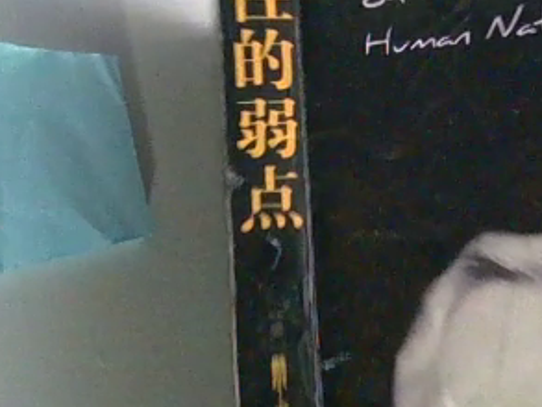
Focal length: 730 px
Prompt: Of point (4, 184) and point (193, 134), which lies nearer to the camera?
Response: point (4, 184)

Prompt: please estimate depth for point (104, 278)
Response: roughly 8 inches

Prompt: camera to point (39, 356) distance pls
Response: roughly 7 inches

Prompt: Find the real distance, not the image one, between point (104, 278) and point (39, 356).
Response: roughly 1 inch

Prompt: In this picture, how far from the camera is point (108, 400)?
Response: roughly 8 inches

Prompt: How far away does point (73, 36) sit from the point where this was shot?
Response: roughly 8 inches

